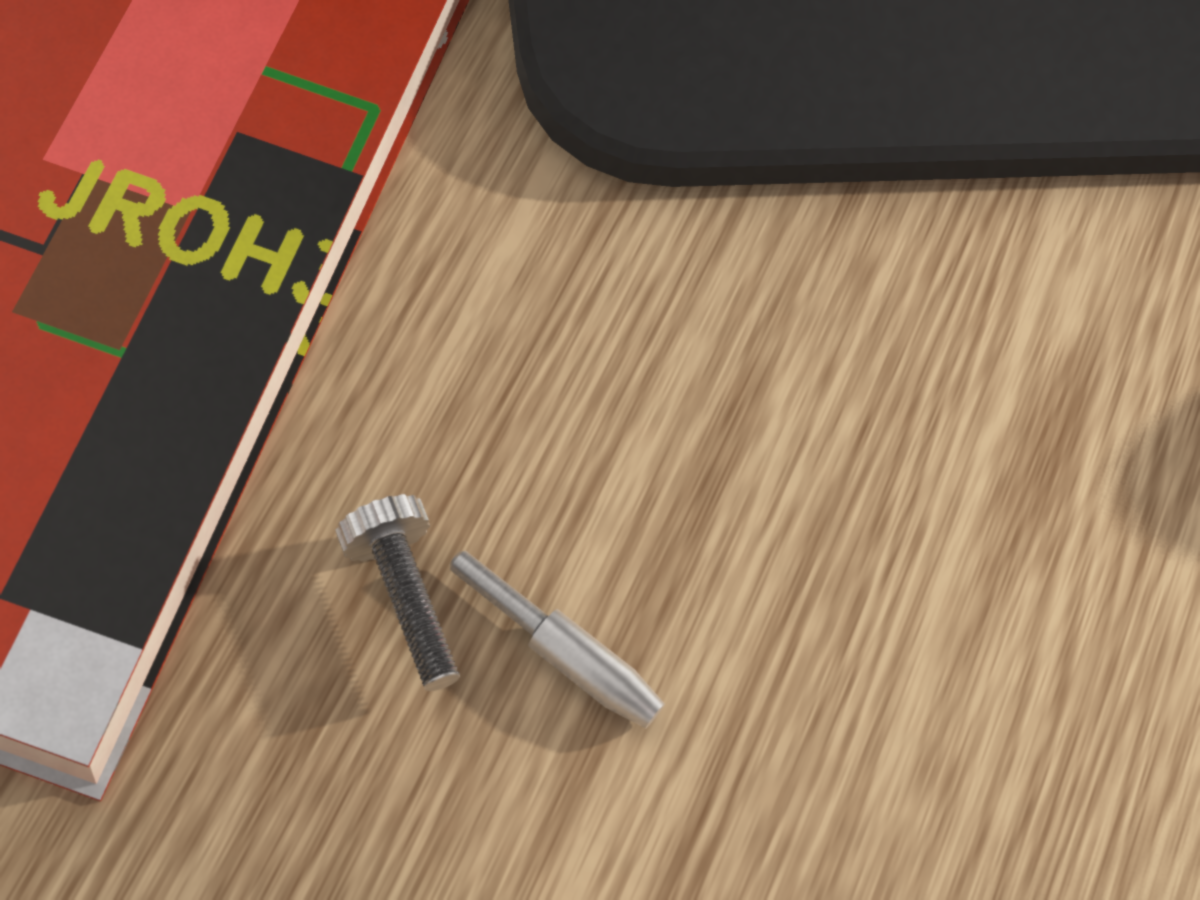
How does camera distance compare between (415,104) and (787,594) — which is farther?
(415,104)

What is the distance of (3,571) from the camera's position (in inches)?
11.55

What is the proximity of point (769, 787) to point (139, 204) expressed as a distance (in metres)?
0.137

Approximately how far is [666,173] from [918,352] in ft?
0.178

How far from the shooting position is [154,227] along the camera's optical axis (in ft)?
1.055

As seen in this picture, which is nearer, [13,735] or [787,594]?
[13,735]

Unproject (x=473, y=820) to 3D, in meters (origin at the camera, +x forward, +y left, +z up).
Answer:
(0.304, 0.019, -0.056)

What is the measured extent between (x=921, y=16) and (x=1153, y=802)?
0.149m

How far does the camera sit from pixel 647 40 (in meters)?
0.361

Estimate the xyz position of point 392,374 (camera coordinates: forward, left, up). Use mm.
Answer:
(336, 35, 13)

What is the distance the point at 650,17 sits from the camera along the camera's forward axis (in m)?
0.363

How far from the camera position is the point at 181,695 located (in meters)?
0.307

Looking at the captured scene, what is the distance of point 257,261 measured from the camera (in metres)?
0.321

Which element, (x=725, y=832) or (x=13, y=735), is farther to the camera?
(x=725, y=832)

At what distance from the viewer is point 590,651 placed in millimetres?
311

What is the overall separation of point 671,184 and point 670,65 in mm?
22

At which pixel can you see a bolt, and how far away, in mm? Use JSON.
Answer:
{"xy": [406, 590], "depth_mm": 309}

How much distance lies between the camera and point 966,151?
0.360 meters
